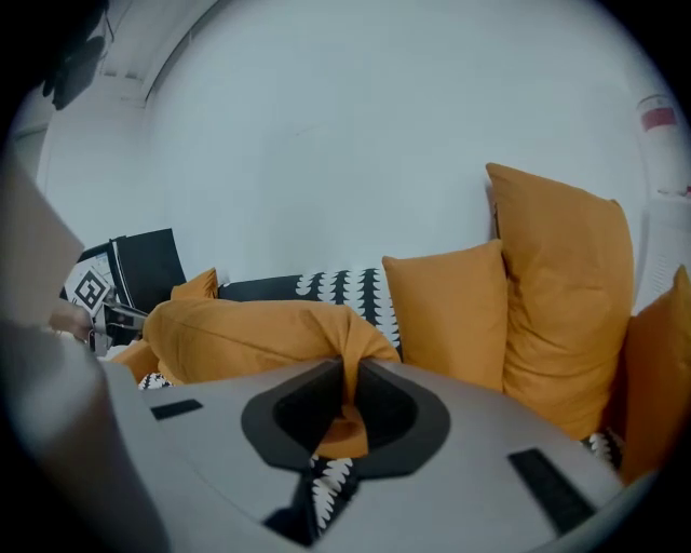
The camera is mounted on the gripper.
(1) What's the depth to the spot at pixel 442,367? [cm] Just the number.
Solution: 17.8
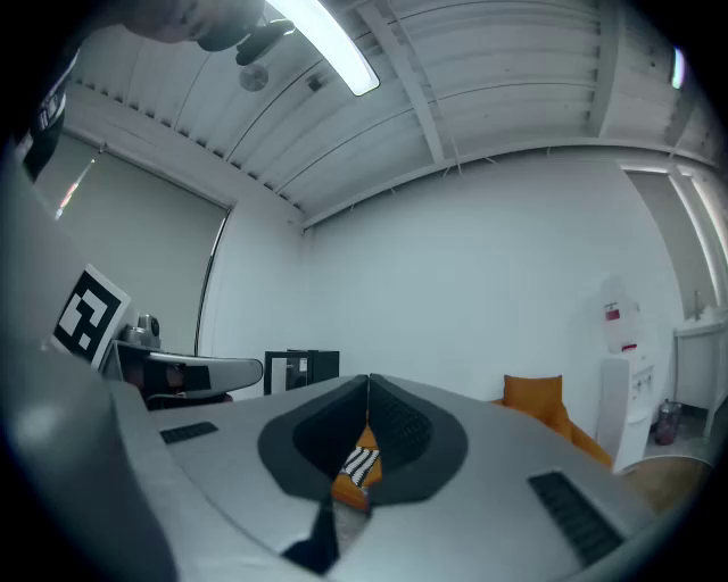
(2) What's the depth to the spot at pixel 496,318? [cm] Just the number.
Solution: 103.3
